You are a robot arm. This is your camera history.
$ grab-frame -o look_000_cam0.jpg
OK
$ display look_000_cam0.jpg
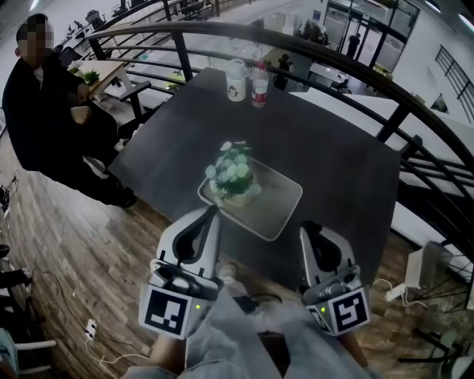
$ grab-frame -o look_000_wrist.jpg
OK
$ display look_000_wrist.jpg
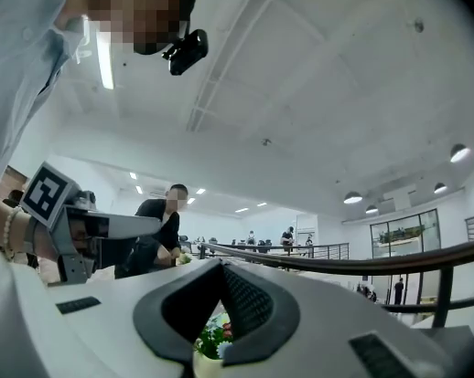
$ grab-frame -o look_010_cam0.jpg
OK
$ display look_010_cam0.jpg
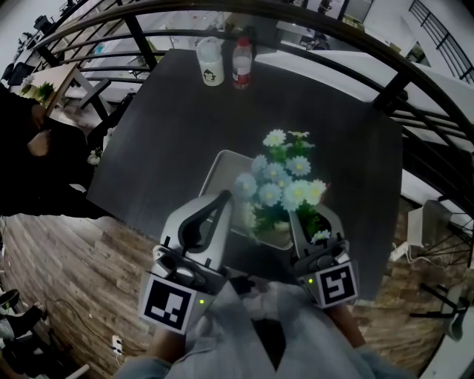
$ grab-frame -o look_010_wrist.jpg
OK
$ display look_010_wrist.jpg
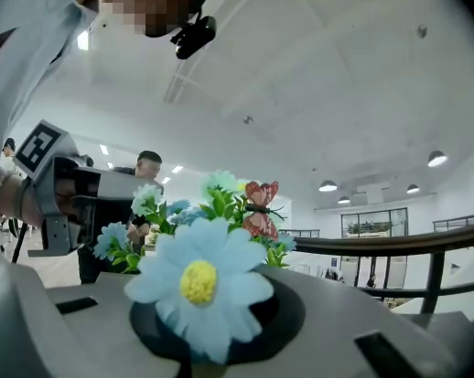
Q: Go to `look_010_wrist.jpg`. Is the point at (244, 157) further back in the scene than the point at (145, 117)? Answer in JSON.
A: {"answer": true}
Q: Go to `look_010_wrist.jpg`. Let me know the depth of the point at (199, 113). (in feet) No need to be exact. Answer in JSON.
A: {"answer_ft": 9}
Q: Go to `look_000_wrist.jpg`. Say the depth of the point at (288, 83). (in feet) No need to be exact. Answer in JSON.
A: {"answer_ft": 7}
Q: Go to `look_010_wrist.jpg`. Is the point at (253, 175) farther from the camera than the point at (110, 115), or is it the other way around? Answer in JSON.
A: {"answer": "point at (253, 175)"}
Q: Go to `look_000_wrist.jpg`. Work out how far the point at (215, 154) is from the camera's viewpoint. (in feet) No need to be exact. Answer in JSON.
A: {"answer_ft": 10}
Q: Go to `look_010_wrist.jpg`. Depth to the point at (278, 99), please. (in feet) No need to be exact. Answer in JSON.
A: {"answer_ft": 9}
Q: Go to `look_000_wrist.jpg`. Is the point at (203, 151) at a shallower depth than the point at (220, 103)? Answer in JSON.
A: {"answer": false}
